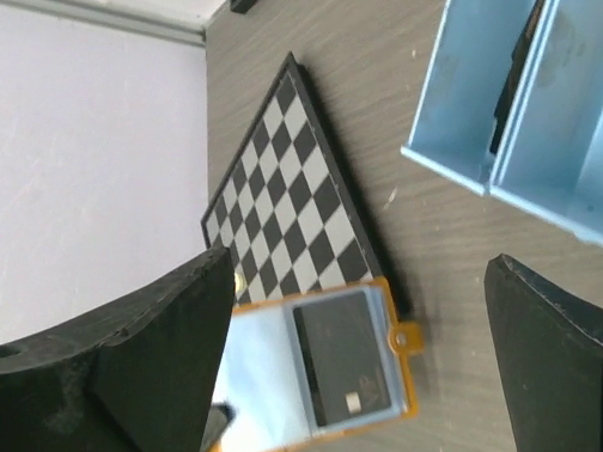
Where along the depth axis is the spot at x=231, y=276, counting from the camera? Answer in a sentence. -> The estimated depth of the spot at x=231, y=276 from the camera is 15.5 cm.
the spot at x=17, y=331 vs the spot at x=298, y=385, which is further away
Answer in a sentence. -> In terms of distance to the camera, between the spot at x=17, y=331 and the spot at x=298, y=385 the larger belongs to the spot at x=17, y=331.
The spot at x=503, y=170 and the spot at x=0, y=342: how much farther off is the second one? Answer in a sentence. -> The distance from the camera to the spot at x=0, y=342 exceeds that to the spot at x=503, y=170 by 48.0 cm.
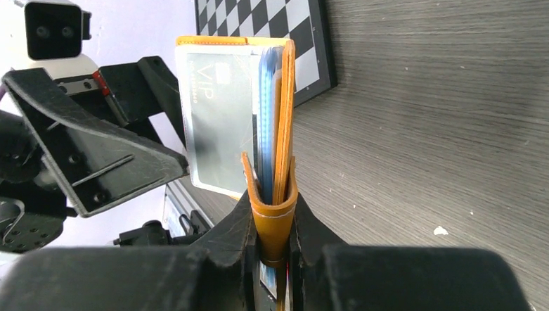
Where along the depth axis is the spot at x=254, y=191, counting from the camera? Answer in a sentence. -> The estimated depth of the spot at x=254, y=191 from the camera is 9.5 cm.
the spot at x=211, y=76 vs the spot at x=95, y=241, which is further away
Answer in a sentence. -> In terms of distance to the camera, between the spot at x=211, y=76 and the spot at x=95, y=241 the larger belongs to the spot at x=95, y=241.
The spot at x=450, y=172 and the spot at x=316, y=96: how much farther off is the second one? Answer in a sentence. -> The distance from the camera to the spot at x=316, y=96 exceeds that to the spot at x=450, y=172 by 9.4 cm.
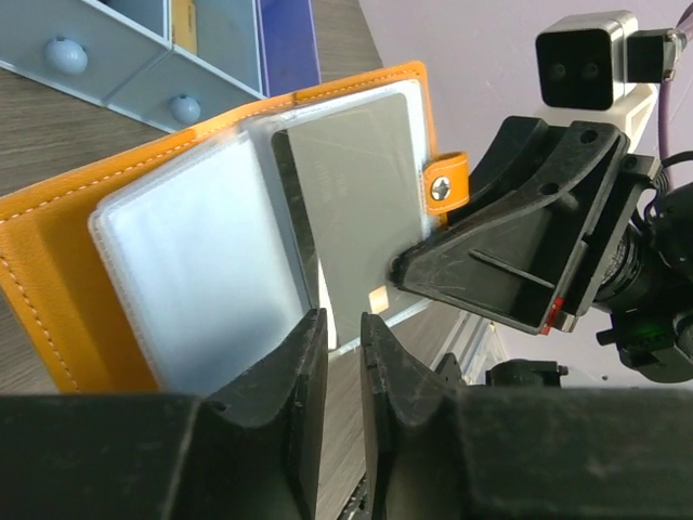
Where along the depth axis is the spot at x=431, y=360, counting from the camera? Answer in a sentence. -> The estimated depth of the spot at x=431, y=360 from the camera is 59.8 cm.
the spot at x=42, y=85 vs the spot at x=352, y=398, which is further away
Answer in a sentence. -> In terms of distance to the camera, between the spot at x=42, y=85 and the spot at x=352, y=398 the larger belongs to the spot at x=352, y=398.
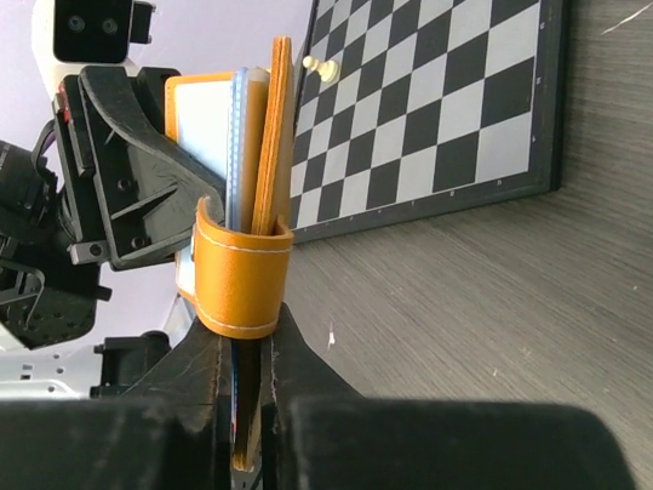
Where along the depth axis is the spot at x=63, y=197, counting from the camera? Answer in a sentence. -> The estimated depth of the spot at x=63, y=197 from the camera is 29.5 cm.
the spot at x=318, y=226 vs the spot at x=29, y=337, which is further away
Answer in a sentence. -> In terms of distance to the camera, between the spot at x=318, y=226 and the spot at x=29, y=337 the larger belongs to the spot at x=318, y=226.
